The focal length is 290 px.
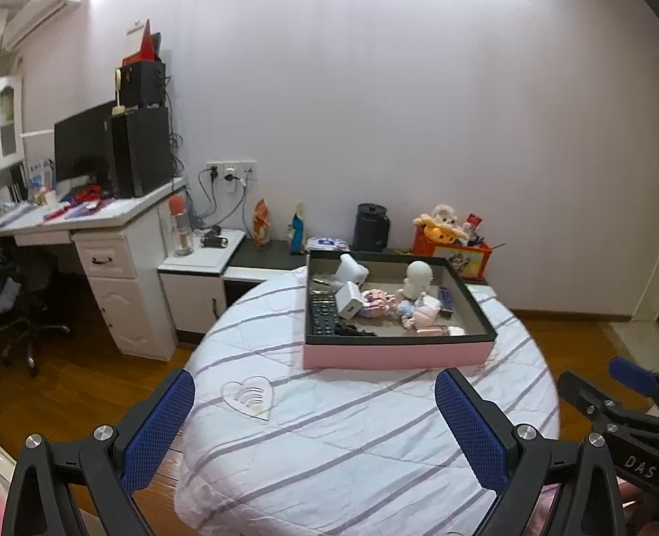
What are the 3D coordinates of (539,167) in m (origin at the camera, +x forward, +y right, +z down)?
(1.190, 1.128, -0.552)

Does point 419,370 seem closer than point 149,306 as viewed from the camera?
Yes

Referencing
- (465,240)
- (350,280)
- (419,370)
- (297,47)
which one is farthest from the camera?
(465,240)

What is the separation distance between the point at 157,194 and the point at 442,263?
108.3 centimetres

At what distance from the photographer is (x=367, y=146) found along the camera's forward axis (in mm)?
1210

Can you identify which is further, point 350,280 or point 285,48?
point 285,48

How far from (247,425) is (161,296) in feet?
3.452

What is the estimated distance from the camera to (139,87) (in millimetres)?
794

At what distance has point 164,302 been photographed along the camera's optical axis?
3.748 ft

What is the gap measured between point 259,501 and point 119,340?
1.290m

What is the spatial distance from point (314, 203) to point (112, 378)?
128.9 cm

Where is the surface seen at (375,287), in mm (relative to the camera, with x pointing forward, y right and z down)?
(548, 88, 37)

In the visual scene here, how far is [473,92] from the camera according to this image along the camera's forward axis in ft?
3.435

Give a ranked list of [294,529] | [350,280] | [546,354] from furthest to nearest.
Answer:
[546,354] > [350,280] > [294,529]

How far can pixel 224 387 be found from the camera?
1.062 ft

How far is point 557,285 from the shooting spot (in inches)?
60.56

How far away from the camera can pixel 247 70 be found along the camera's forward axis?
1.027 metres

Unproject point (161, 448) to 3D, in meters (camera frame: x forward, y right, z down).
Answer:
(0.067, -0.053, 0.056)

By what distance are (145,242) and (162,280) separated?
20.5 centimetres

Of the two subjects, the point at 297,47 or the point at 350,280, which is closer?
the point at 350,280

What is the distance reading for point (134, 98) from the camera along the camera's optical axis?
0.810 metres

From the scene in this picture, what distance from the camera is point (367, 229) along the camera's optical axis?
4.093ft

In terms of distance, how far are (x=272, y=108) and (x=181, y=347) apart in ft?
3.934
